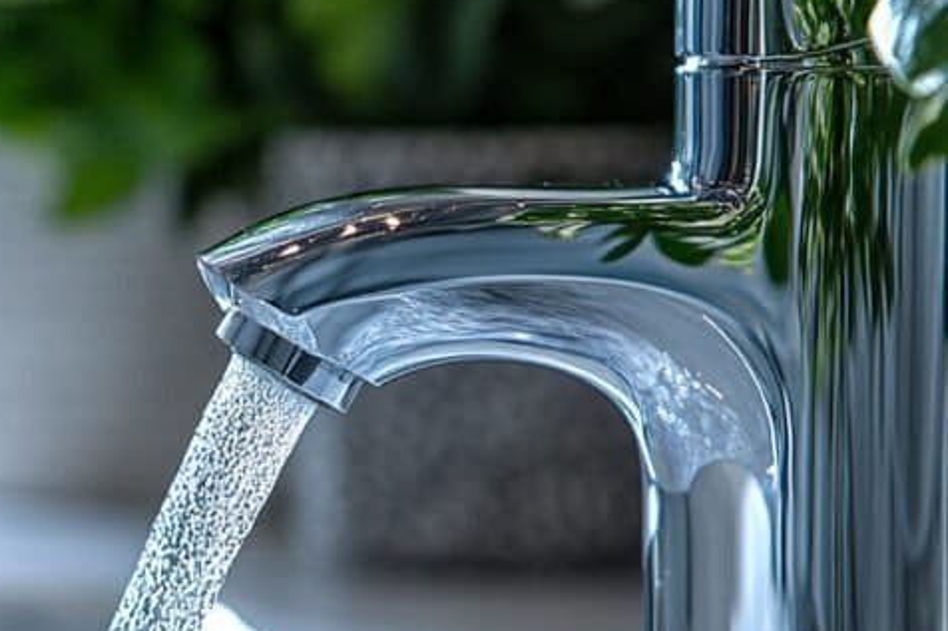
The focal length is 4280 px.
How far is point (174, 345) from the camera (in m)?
1.288
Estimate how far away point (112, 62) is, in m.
1.221
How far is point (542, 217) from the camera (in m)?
0.808
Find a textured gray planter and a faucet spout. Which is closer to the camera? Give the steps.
Textured gray planter: at (465, 415), depth ~ 112.8 cm
Faucet spout: at (506, 307), depth ~ 82.3 cm
Depths: 82.3 < 112.8
Closer: faucet spout
